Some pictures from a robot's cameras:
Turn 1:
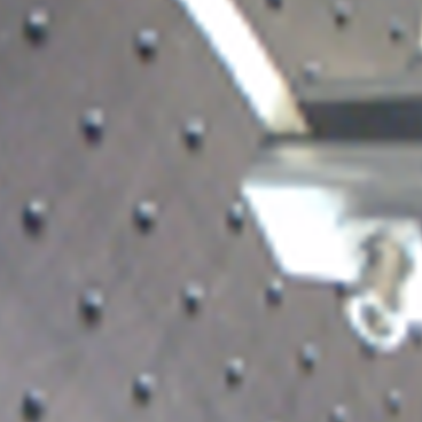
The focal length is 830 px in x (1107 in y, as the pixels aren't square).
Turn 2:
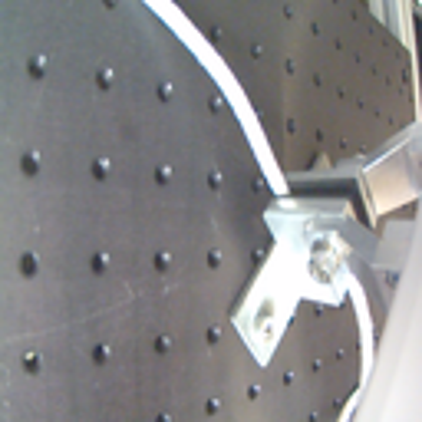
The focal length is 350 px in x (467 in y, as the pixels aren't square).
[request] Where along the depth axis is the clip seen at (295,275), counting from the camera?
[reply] ~16.1 centimetres.
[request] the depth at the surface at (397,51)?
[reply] ~25.7 centimetres.
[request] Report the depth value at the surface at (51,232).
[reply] ~10.5 centimetres.
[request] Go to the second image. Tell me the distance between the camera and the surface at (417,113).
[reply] ~29.1 centimetres.
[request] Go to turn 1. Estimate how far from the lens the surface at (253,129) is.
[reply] ~24.4 centimetres.
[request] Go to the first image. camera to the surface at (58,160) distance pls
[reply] ~19.7 centimetres.
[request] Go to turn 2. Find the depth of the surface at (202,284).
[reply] ~13.9 centimetres.
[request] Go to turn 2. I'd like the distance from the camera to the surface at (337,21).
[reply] ~20.2 centimetres.
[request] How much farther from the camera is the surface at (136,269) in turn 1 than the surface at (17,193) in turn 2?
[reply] 11.5 centimetres.
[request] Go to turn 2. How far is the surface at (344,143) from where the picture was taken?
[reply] ~20.2 centimetres.
